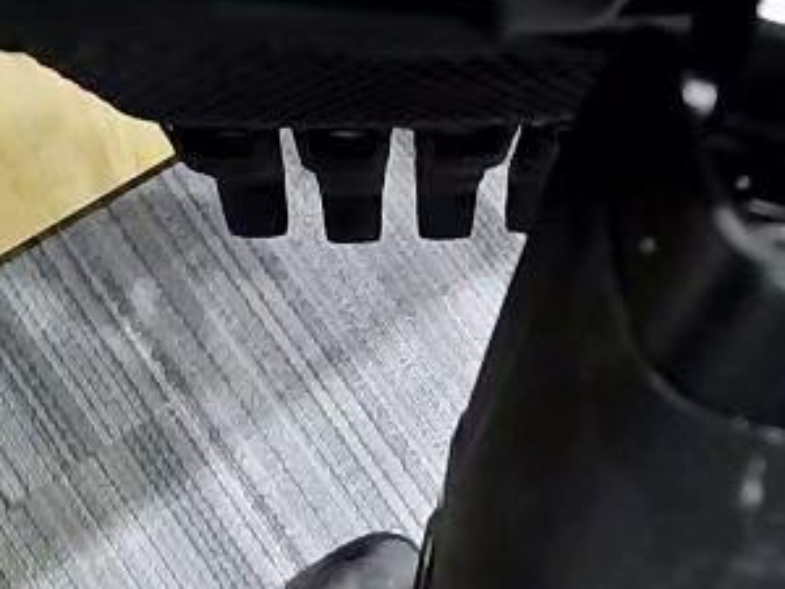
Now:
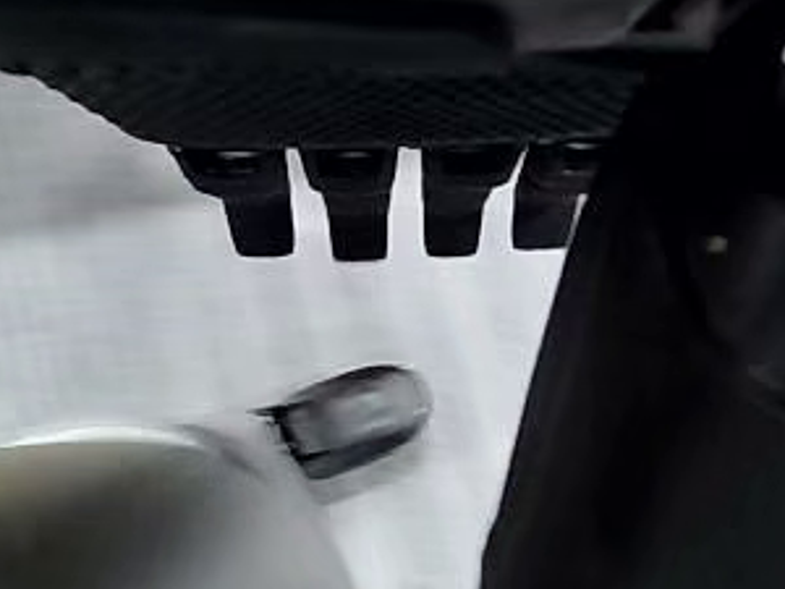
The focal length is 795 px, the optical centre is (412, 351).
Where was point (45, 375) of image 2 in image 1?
[364, 517]
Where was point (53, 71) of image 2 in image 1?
on the gripper
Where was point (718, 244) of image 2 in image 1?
on the gripper
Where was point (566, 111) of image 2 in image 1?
on the gripper
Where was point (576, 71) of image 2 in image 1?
on the gripper
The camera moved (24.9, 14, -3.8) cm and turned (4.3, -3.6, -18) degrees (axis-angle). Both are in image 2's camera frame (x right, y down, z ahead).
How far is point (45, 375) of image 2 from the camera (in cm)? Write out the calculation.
Match in image 1: (364, 517)
Lens distortion: small
With the camera's turn undone = (364, 517) rotated by (-4.3, 3.6, 18) degrees = (354, 563)
Shift in x = 354 - 45 = 309 px
Pixels from centre = 354 - 412 = -58 px
Depth = (focal length * move right - pixels from centre * move ahead) / shift = (795 * 24.9 - (-58) * (-3.8)) / 309 = (19795.5 - 220.4) / 309 = 19575.1 / 309 = 63.3 cm
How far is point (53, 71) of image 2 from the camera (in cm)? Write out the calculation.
Match in image 1: it moves with the camera, so can't triangulate
Depth ≈ 7.1 cm
